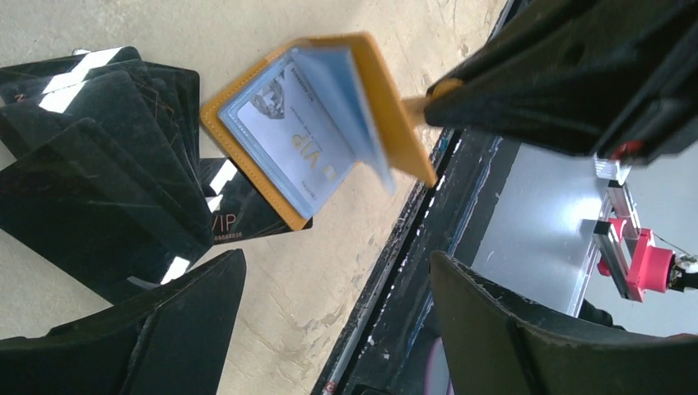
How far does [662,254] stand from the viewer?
33.96 inches

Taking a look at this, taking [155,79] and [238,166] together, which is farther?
[238,166]

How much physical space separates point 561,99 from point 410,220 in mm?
209

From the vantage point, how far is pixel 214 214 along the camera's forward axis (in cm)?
21.6

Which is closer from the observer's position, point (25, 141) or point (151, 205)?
point (25, 141)

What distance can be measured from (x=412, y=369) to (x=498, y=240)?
0.20 metres

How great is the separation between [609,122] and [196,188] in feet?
0.64

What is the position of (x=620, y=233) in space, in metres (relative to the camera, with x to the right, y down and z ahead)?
(0.587, 0.072, 0.773)

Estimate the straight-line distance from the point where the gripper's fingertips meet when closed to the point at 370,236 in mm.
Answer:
163

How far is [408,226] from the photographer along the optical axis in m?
0.34

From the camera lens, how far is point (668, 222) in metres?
2.11

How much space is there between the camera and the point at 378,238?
0.32 metres

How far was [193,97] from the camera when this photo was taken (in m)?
0.19

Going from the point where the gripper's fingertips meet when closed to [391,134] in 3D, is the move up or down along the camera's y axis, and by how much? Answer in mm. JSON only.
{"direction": "up", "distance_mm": 63}

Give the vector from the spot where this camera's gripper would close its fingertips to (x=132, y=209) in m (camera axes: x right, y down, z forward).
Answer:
(-0.099, -0.020, 0.020)

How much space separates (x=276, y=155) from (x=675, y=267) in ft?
3.48

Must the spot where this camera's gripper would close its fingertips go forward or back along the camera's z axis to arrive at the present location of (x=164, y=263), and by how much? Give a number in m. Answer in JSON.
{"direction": "forward", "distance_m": 0.032}

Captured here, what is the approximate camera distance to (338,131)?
257 mm

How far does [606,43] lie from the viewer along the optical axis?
10.9 cm

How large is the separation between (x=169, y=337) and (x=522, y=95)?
15.5cm

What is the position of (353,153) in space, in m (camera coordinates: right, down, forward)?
(-0.001, -0.036, 0.269)

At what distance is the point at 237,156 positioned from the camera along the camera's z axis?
219 mm

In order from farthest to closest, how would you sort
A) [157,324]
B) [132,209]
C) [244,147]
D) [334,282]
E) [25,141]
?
[334,282] > [244,147] > [132,209] > [25,141] > [157,324]

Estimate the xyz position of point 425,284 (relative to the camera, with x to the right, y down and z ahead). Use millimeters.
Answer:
(74, 87, 366)

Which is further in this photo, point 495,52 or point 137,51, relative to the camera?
point 137,51

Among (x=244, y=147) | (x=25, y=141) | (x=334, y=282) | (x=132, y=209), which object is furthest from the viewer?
(x=334, y=282)

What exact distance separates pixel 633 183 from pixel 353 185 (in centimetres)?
272.9
